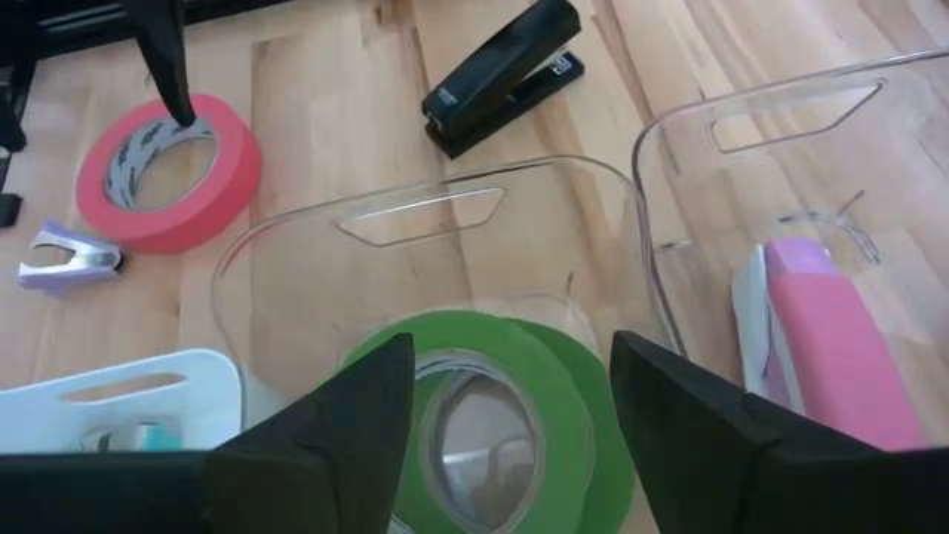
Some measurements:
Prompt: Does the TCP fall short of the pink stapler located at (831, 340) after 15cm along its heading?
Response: nope

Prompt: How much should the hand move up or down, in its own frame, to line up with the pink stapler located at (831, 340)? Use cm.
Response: down by 4.1cm

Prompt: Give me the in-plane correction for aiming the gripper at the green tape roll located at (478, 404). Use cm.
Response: left by 0.7cm, then down by 10.2cm

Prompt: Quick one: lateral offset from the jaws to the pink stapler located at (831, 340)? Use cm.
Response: right by 13.9cm

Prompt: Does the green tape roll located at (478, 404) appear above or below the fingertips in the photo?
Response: below

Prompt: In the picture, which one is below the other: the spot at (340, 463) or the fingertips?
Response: the spot at (340, 463)

